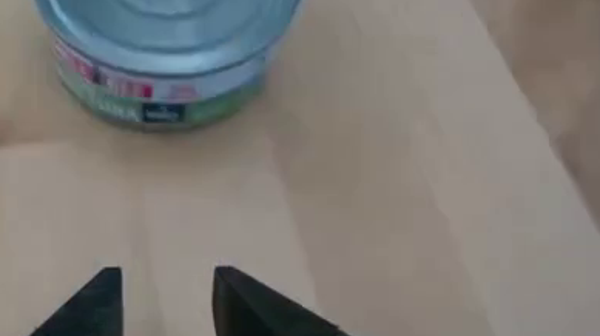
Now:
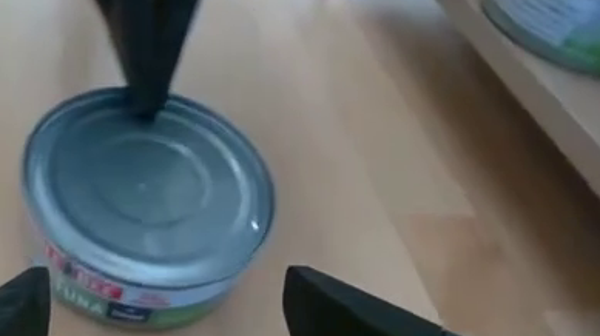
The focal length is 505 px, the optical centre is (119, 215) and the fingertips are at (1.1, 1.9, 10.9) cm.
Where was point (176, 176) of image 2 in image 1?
out of view
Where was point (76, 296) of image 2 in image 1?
[110, 105]
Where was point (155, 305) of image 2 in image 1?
[187, 99]
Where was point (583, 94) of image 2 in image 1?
out of view
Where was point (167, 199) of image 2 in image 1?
out of view
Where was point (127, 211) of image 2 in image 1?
[148, 8]
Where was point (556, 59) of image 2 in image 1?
out of view
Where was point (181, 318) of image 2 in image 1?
[218, 108]
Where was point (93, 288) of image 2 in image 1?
[123, 92]
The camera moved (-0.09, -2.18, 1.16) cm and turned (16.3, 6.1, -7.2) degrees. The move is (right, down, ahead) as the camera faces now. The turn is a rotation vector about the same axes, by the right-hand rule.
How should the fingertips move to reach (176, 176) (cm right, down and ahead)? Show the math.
Match in image 1: out of view, so can't triangulate
Estimated depth: about 17.6 cm
Right of the camera = (x - centre x) * depth / focal length = (176 - 119) * 17.6 / 505 = 2.0 cm
Down from the camera = (y - centre y) * depth / focal length = (176 - 215) * 17.6 / 505 = -1.4 cm
Offset = (right, down, depth) - fingertips = (2.0, -1.4, 17.6) - (1.1, 1.9, 10.9) = (0.9, -3.3, 6.7) cm
If I closed now, would that point be between the fingertips? no
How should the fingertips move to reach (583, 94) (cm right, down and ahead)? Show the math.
Match in image 1: out of view, so can't triangulate
Estimated depth: about 22.6 cm
Right of the camera: about 21.0 cm
Down from the camera: about -5.5 cm
Offset = (right, down, depth) - fingertips = (21.0, -5.5, 22.6) - (1.1, 1.9, 10.9) = (19.9, -7.4, 11.7) cm
If I closed now, would that point be between the fingertips? no
